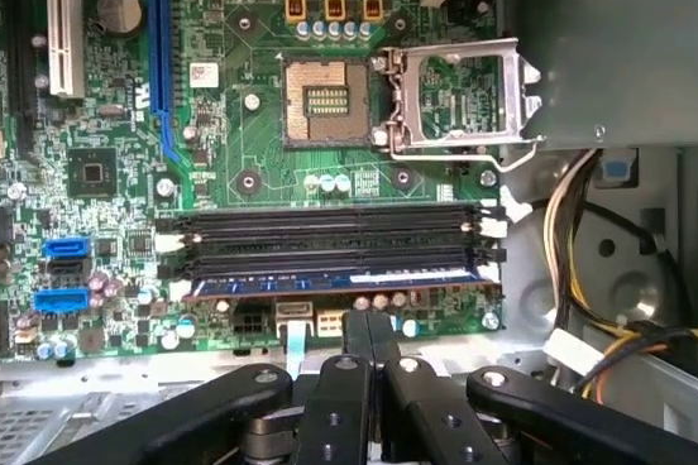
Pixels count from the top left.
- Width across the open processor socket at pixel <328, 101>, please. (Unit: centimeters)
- Approximately 4.0cm.
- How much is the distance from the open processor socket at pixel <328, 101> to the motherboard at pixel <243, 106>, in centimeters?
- Approximately 4.0cm.
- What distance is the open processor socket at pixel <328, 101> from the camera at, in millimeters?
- Approximately 240mm.
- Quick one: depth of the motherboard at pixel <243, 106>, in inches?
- Approximately 9.3in.
